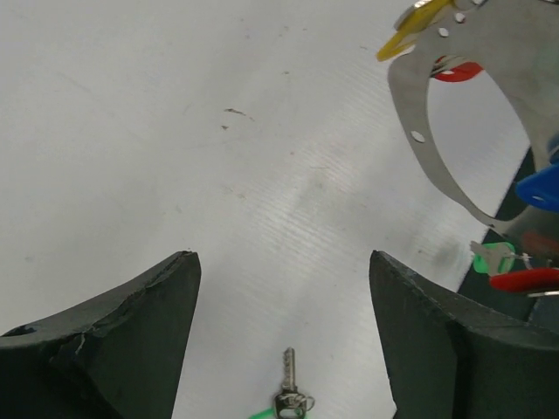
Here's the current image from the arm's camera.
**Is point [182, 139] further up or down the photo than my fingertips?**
Up.

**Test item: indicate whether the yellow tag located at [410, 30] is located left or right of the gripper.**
Right.

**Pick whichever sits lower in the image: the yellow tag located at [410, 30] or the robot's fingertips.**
The robot's fingertips.

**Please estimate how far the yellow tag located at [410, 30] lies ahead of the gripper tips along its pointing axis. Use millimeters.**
58 millimeters.

